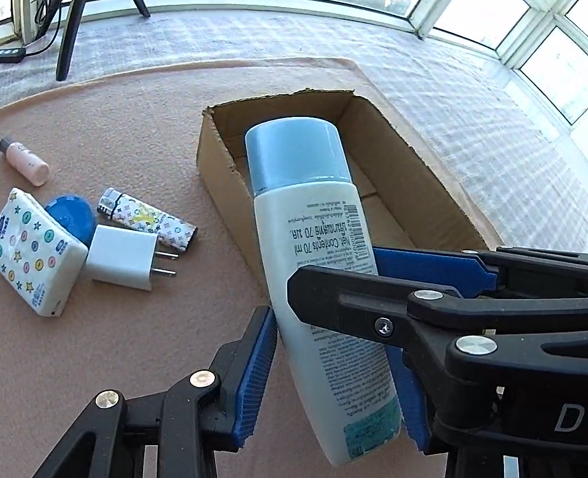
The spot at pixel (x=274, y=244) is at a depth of one hundred sixteen millimetres.
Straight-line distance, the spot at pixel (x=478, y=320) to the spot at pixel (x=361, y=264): sixty-two millimetres.
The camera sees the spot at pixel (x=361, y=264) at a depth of one hundred nineteen millimetres.
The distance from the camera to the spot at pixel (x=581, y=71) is eight hundred fifty-eight millimetres.
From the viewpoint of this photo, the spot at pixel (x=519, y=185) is four hundred eighty-five millimetres away.
